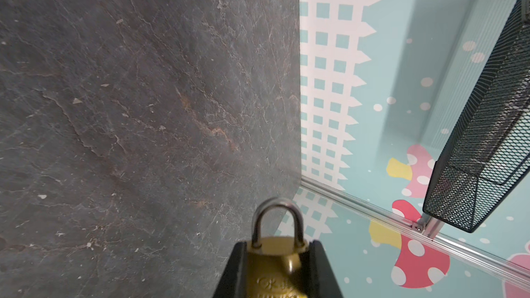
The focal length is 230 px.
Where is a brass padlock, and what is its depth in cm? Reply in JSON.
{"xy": [275, 277], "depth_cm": 7.6}
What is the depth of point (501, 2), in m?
0.38
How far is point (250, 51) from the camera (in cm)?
38.3
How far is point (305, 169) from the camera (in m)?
0.89
